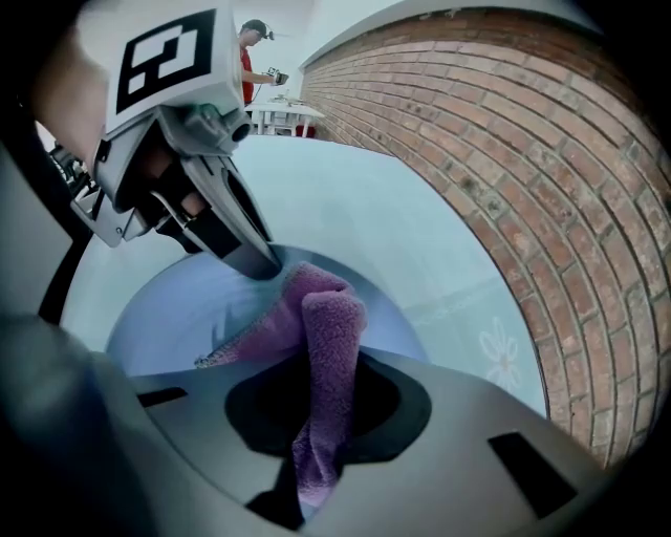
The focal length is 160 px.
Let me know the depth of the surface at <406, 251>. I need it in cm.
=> About 21.8 centimeters.
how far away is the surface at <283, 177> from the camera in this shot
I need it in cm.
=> The surface at <283, 177> sits about 25.2 centimeters away.
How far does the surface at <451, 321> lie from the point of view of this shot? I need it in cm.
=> Roughly 16.8 centimeters from the viewpoint.
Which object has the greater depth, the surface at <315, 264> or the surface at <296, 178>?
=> The surface at <296, 178>.
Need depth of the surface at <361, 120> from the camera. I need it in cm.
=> Its depth is about 71.5 centimeters.
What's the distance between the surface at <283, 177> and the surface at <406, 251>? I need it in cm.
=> About 23.9 centimeters apart.
